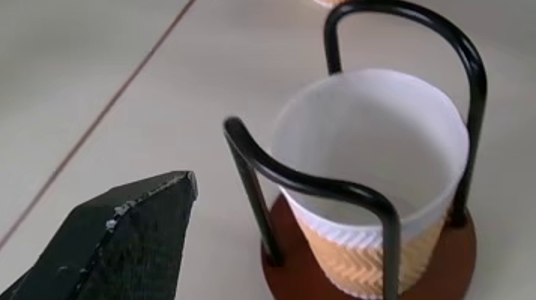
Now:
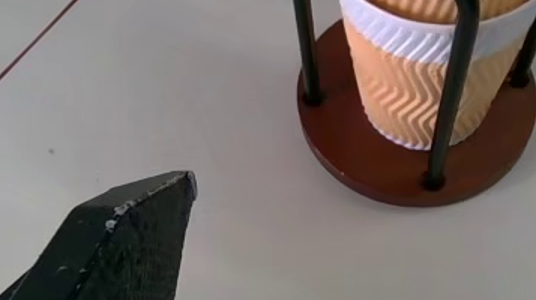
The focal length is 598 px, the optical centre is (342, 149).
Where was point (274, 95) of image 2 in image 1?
[240, 256]
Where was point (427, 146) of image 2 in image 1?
[380, 296]
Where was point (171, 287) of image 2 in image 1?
on the gripper
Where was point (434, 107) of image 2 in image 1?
[379, 273]
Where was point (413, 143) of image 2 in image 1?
[367, 295]
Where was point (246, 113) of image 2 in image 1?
[216, 277]
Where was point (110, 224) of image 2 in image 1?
on the gripper
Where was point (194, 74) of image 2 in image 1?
hidden
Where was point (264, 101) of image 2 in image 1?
[232, 263]
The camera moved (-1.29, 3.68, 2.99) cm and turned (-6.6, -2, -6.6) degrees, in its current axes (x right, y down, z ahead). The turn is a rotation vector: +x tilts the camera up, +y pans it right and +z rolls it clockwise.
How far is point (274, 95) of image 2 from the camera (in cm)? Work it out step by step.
In image 1: (240, 256)
Lens distortion: small
Corrected for the turn = (240, 256) rotated by (6.6, 2, 6.6) degrees = (255, 175)
Disparity in y = 175 - 95 = 80 px
Pixels from centre = 175 - 149 = 26 px
Depth = (focal length * move down - pixels from centre * move ahead) / disparity = (598 * 3.68 - 26 * 2.99) / 80 = (2200.64 - 77.74) / 80 = 2122.9 / 80 = 26.5 cm
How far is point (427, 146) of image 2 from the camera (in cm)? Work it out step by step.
In image 1: (380, 296)
Lens distortion: small
Corrected for the turn = (380, 296) rotated by (6.6, 2, 6.6) degrees = (387, 230)
Disparity in y = 230 - 146 = 84 px
Pixels from centre = 230 - 149 = 81 px
Depth = (focal length * move down - pixels from centre * move ahead) / disparity = (598 * 3.68 - 81 * 2.99) / 84 = (2200.64 - 242.19) / 84 = 1958.45 / 84 = 23.3 cm
